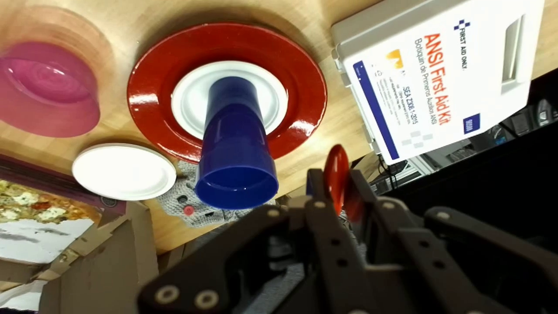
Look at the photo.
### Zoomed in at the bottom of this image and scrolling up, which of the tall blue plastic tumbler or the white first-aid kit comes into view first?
the tall blue plastic tumbler

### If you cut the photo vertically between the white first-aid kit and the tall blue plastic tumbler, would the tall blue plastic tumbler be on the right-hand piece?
no

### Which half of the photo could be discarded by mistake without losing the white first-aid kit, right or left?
left

